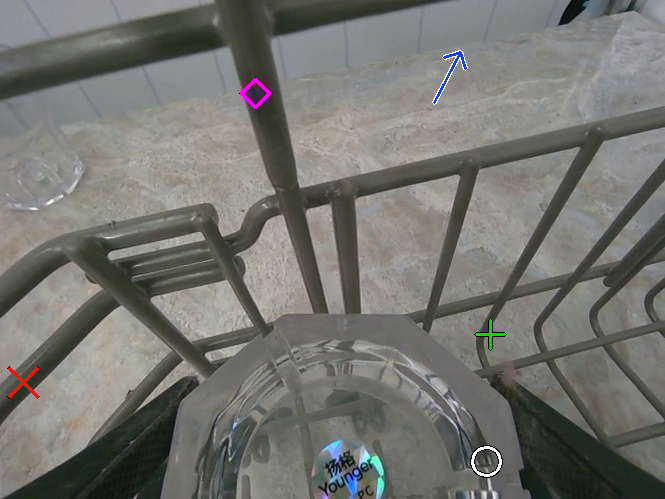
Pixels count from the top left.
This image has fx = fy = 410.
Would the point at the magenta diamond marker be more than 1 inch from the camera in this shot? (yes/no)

Yes.

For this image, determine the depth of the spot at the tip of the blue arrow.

Approximately 15.5 inches.

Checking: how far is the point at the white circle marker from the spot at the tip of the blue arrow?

roughly 15.9 inches

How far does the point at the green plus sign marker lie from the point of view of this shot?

The camera is 9.1 inches from the point at the green plus sign marker.

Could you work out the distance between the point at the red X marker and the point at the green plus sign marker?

I get 8.4 inches.

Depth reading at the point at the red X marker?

3.5 inches, roughly.

